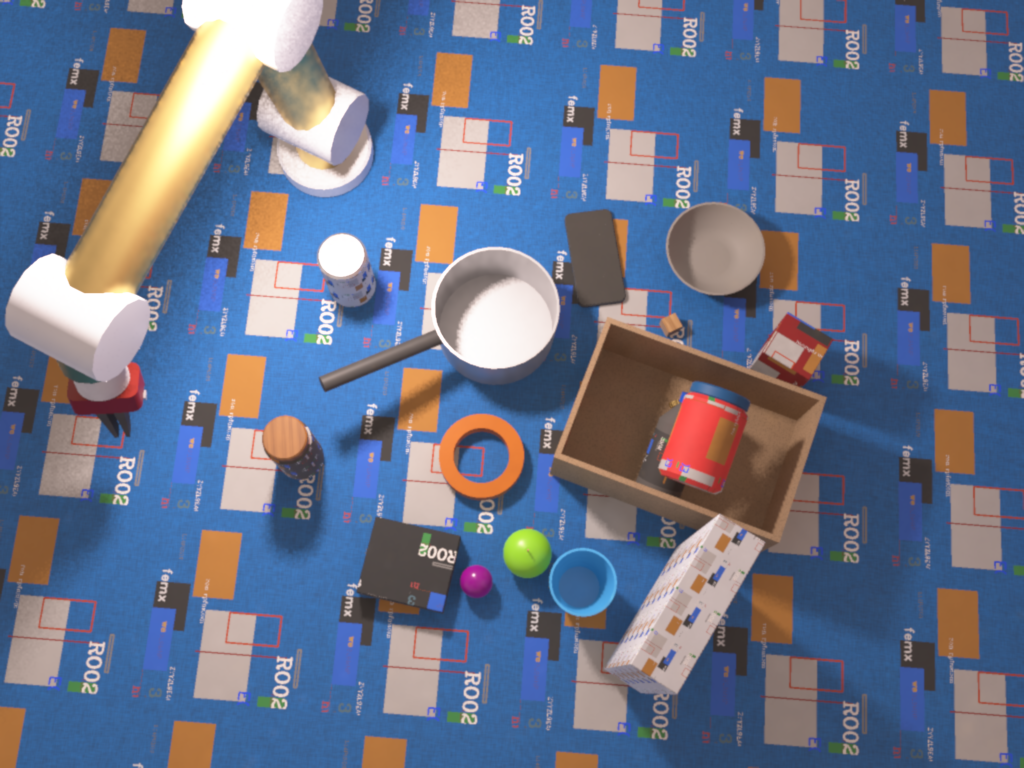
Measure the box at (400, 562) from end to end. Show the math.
Actual size ≈ 11.5 cm
Edges: (366, 554), (452, 574)
Apparent size = √((452 − 366)² + (574 − 554)²) = 88 px
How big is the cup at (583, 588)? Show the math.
Actual size ≈ 9.0 cm
Edges: (583, 548), (583, 615)
Apparent size = 615 − 548 = 67 px
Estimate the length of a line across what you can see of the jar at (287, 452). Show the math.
Actual size ≈ 5.8 cm
Edges: (276, 464), (309, 431)
Apparent size = √((309 − 276)² + (464 − 431)²) = 47 px
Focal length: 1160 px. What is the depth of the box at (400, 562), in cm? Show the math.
Distance = focal length × actual size ÷ apparent size = 1160 × 11.5 ÷ 88 = 151.6 cm
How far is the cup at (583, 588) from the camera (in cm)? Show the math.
Distance = focal length × actual size ÷ apparent size = 1160 × 9.0 ÷ 67 = 155.8 cm
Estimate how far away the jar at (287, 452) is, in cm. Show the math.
Distance = focal length × actual size ÷ apparent size = 1160 × 5.8 ÷ 47 = 143.1 cm
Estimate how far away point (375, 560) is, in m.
1.513
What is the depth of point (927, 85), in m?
1.736
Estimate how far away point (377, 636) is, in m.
1.522
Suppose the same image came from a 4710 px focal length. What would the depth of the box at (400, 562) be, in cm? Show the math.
Distance = focal length × actual size ÷ apparent size = 4710 × 11.5 ÷ 88 = 615.5 cm
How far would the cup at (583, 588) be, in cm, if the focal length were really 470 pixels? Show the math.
Distance = focal length × actual size ÷ apparent size = 470 × 9.0 ÷ 67 = 63.1 cm
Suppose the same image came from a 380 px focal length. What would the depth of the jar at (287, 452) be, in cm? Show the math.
Distance = focal length × actual size ÷ apparent size = 380 × 5.8 ÷ 47 = 46.9 cm
